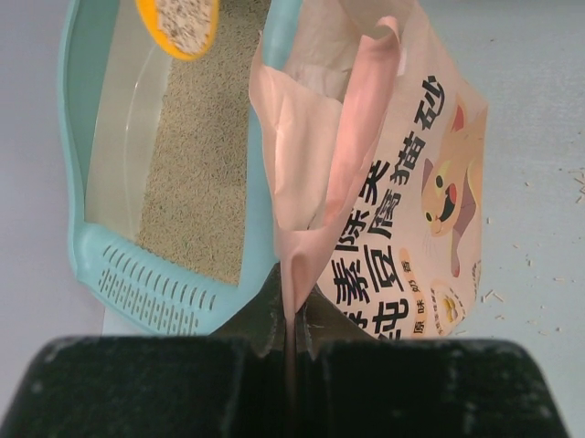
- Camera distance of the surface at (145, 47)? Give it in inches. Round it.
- Approximately 19 inches.
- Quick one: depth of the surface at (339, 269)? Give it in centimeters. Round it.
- Depth: 16 centimeters.
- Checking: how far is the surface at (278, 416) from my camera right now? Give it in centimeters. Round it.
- 7 centimeters or so.
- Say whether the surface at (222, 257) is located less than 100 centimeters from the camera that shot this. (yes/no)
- Yes.
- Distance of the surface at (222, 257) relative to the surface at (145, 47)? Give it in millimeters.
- About 302 millimeters.
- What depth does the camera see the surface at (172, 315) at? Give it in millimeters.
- It's roughly 371 millimeters from the lens.
